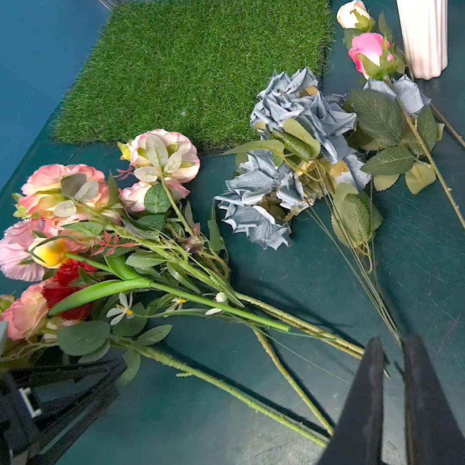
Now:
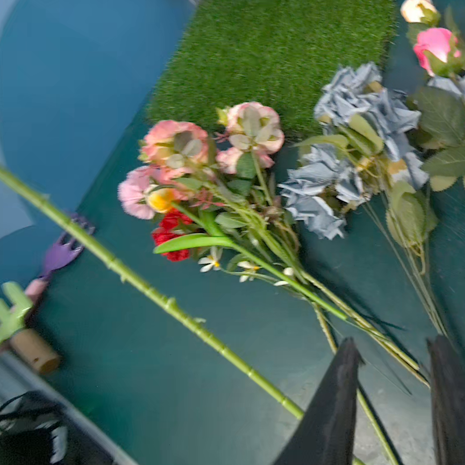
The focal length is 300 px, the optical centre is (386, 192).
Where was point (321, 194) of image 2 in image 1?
[261, 203]
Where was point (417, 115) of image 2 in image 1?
[354, 117]
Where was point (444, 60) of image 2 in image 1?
[378, 64]
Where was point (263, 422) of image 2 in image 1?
[211, 452]
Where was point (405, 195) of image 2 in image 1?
[348, 197]
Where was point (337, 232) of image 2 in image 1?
[282, 241]
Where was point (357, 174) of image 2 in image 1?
[297, 179]
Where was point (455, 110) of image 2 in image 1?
[391, 111]
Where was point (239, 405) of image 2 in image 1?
[183, 438]
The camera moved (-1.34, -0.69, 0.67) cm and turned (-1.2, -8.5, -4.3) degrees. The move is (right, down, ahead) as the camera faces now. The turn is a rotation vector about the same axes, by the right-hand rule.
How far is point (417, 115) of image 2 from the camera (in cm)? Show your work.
Same point in image 1: (354, 117)
Lens distortion: small, but non-square pixels can throw off triangulation
Estimated depth ~ 29.5 cm
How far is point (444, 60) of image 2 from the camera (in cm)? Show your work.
Same point in image 1: (378, 64)
Lens distortion: small, but non-square pixels can throw off triangulation
Estimated depth ~ 33.1 cm
